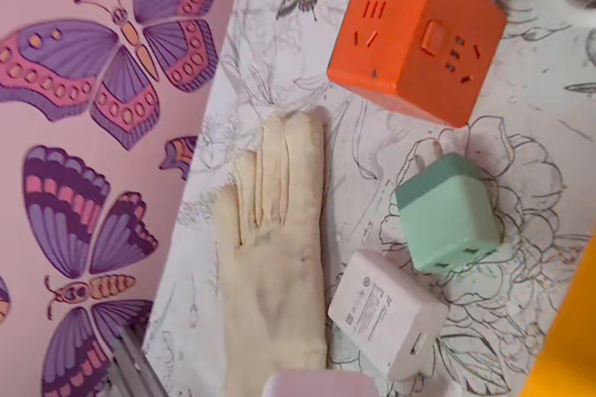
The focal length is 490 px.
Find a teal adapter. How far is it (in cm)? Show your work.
Position in the image: (453, 232)
Edge pixels: (402, 229), (488, 199)
Apparent size = sqrt((488 - 402)^2 + (229 - 199)^2) = 91 px
True size: about 4.5 cm
Depth = focal length * true size / apparent size = 490 * 4.5 / 91 = 24.2 cm
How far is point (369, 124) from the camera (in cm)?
33.4
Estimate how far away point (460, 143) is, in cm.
27.5
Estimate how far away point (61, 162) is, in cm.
54.6
